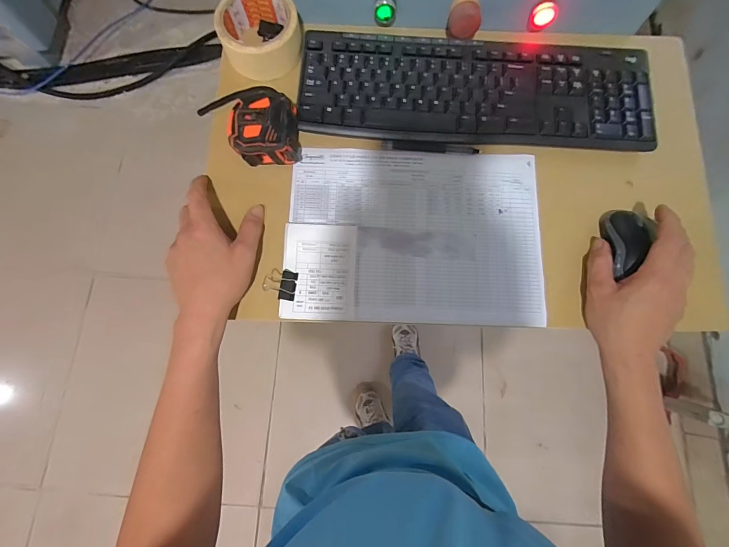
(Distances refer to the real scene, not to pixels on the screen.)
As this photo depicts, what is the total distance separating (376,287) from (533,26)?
0.388 meters

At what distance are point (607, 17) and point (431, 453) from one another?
0.644m

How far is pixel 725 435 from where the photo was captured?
117.4 cm

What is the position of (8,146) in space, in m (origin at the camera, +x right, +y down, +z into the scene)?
(-1.588, -0.568, 1.616)

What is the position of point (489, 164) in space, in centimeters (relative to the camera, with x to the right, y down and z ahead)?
(15.1, -13.1, 43.8)

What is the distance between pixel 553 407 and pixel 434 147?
124.2cm

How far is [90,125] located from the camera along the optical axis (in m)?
1.622

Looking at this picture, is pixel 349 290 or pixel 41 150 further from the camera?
pixel 41 150

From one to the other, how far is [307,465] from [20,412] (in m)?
1.820

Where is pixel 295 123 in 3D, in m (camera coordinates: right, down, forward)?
(-0.082, -0.179, 0.430)

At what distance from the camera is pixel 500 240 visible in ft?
1.384

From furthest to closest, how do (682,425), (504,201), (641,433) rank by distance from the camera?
(682,425)
(504,201)
(641,433)

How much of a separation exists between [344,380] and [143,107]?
149.4 cm

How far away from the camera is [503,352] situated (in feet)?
4.580

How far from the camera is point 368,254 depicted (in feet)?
1.369

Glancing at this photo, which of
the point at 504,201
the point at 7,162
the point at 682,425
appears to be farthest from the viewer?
the point at 7,162

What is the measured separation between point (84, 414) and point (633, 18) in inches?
76.90

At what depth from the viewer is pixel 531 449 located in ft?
4.517

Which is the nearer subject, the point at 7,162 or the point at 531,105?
the point at 531,105

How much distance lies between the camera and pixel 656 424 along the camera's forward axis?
0.350 meters

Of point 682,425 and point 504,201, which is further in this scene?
point 682,425

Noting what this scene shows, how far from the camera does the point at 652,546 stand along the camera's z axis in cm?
33.1

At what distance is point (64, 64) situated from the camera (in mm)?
1625
